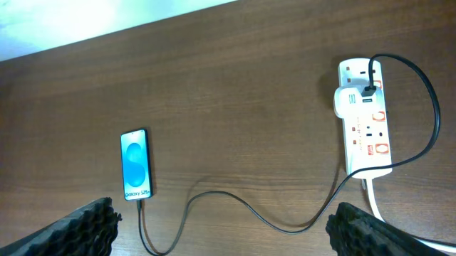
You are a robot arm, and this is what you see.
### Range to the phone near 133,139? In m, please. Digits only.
0.550

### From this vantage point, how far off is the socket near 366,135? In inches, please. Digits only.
15.2

